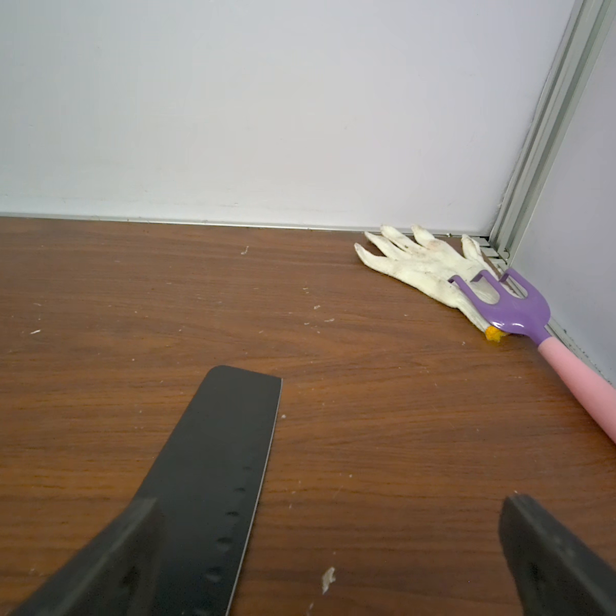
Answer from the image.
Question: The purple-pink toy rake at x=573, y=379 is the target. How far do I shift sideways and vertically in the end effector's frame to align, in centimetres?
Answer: Move 20 cm right and 8 cm down.

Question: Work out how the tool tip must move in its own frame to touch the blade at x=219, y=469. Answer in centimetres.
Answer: It's 6 cm left, 8 cm down and 8 cm forward.

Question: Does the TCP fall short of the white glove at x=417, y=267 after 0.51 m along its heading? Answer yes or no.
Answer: No.

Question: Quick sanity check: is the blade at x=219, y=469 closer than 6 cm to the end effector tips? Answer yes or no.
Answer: No.

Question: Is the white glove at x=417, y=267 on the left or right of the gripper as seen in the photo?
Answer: The answer is right.

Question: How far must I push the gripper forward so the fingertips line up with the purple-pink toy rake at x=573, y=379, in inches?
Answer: About 6 in.

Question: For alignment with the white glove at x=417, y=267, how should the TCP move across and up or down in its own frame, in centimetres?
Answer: You'd move 11 cm right and 5 cm down.

